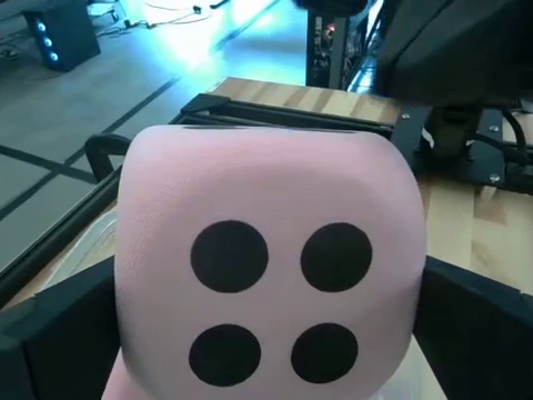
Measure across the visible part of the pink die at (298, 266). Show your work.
Physical size ≈ 7.2 cm
Edges: (116, 262), (422, 269)
Apparent size = √((422 − 116)² + (269 − 262)²) = 306 px
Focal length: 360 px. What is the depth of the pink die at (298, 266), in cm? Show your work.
Distance from the camera = focal length × physical size / apparent size = 360 × 7.2 / 306 = 8.5 cm
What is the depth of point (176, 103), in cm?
253.8
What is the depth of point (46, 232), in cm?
41.1
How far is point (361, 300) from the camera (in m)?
0.085
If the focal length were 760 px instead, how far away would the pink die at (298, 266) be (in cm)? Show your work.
Distance from the camera = focal length × physical size / apparent size = 760 × 7.2 / 306 = 17.9 cm
